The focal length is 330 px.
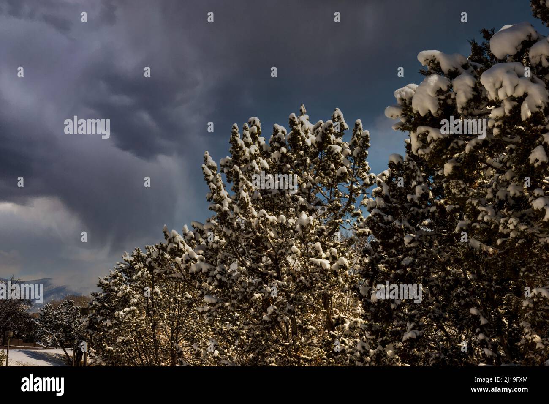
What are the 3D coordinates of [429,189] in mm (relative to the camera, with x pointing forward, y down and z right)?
(9766, -372, 4616)

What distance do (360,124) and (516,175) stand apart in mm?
6805

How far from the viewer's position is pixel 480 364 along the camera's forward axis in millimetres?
7867

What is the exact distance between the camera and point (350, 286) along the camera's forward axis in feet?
34.9

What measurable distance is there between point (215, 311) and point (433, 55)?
377 inches

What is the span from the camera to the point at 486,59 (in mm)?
6770

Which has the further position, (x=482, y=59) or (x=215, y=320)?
(x=215, y=320)

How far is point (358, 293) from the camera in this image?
10.2 metres

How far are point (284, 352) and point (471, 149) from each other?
8481 millimetres

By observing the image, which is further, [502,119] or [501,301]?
[501,301]

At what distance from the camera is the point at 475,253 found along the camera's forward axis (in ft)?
25.9

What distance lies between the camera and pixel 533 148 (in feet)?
17.8

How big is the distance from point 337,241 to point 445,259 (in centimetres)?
386

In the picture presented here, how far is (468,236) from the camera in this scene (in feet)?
27.1

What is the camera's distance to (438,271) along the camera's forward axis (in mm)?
10172

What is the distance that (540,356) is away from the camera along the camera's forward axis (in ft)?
21.4

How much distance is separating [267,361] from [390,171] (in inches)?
285

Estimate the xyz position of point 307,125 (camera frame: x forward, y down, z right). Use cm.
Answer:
(1320, -309, 132)

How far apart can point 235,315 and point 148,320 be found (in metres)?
8.87

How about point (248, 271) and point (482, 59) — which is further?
point (248, 271)

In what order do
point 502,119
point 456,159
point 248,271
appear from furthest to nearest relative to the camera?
point 248,271, point 456,159, point 502,119

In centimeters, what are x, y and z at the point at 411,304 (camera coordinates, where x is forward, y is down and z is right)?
(965, 300, 404)
